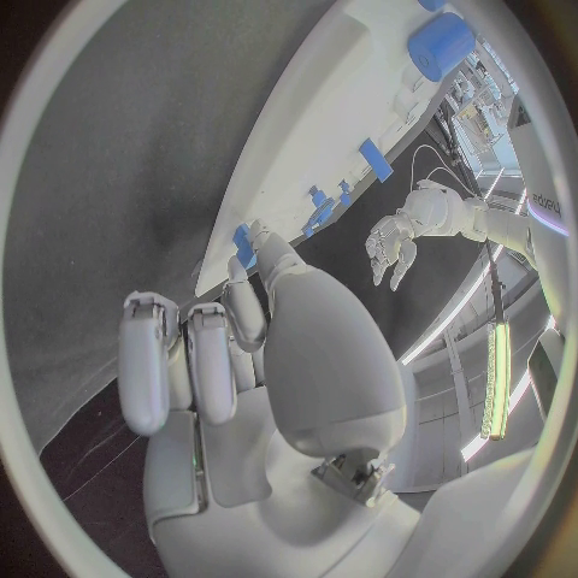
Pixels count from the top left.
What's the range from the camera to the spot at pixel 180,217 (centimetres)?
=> about 7.7 cm
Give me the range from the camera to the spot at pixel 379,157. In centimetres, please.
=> about 12.5 cm
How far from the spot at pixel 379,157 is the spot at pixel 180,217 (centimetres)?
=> about 17.6 cm
